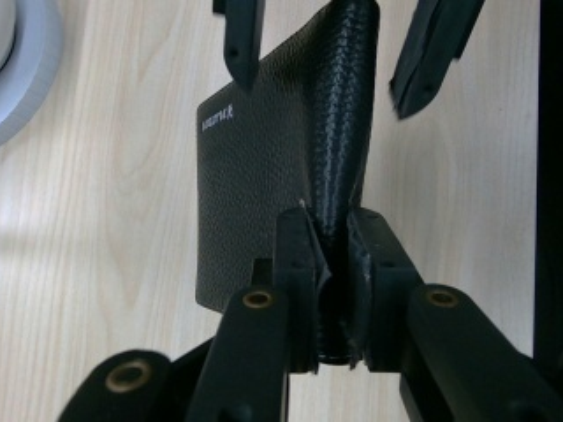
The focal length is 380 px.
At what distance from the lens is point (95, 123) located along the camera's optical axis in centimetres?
27.5

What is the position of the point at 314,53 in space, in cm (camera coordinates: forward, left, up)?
(9.3, -0.8, 3.9)

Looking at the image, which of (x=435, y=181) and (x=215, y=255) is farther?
(x=435, y=181)

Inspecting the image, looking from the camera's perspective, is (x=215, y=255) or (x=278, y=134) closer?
(x=278, y=134)

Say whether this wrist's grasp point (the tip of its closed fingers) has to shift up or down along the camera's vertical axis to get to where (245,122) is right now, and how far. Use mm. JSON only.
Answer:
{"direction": "up", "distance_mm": 38}

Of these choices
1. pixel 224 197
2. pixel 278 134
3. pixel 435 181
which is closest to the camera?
pixel 278 134

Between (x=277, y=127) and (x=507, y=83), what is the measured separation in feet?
0.61

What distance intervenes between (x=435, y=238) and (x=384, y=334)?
0.535 ft

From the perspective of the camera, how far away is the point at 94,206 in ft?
0.87

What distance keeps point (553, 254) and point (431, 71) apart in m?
0.20

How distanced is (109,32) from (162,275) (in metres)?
0.18

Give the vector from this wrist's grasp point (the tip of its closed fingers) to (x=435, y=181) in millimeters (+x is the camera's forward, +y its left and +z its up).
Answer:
(112, -79, 25)

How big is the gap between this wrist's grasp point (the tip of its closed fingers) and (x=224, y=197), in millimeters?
53

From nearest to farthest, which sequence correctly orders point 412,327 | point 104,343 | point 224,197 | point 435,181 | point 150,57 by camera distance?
point 412,327, point 224,197, point 435,181, point 104,343, point 150,57

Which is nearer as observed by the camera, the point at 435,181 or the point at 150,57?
the point at 435,181

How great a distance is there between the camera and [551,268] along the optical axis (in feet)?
0.76

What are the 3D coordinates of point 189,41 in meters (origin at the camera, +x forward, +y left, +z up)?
(0.269, 0.064, 0.119)

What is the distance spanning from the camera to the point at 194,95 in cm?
26.3

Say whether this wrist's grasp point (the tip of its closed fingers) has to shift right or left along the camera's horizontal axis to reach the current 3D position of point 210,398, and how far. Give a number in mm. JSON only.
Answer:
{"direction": "left", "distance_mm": 23}

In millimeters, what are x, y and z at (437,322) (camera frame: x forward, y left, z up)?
(61, -25, -18)

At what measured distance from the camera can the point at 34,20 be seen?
28.0cm

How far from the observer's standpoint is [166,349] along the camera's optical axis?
0.24 m

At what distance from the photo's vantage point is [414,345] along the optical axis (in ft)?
0.20

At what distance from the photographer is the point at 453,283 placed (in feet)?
0.71

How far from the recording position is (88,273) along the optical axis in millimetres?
260

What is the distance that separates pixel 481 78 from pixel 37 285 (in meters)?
0.32

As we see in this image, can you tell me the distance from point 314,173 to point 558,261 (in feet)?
0.72
